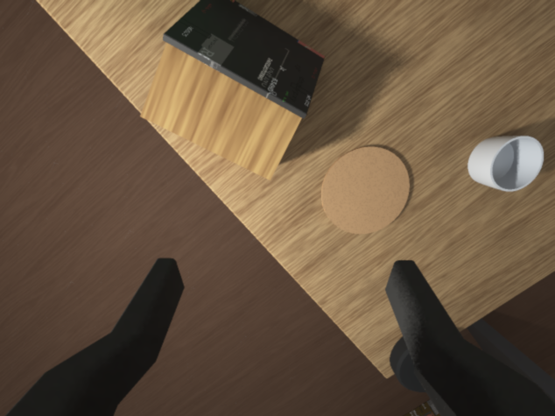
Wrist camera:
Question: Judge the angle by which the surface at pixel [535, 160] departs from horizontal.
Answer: 89°

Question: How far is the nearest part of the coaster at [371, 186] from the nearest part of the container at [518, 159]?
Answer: 65 mm

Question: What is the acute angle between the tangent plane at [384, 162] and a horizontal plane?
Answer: 0°

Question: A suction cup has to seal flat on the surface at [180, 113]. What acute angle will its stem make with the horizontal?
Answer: 90°

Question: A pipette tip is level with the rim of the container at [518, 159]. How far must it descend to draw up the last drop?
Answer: 27 mm

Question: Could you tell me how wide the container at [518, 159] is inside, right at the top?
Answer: 48 mm

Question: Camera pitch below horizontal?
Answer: 73°

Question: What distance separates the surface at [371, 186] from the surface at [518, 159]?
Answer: 153 mm

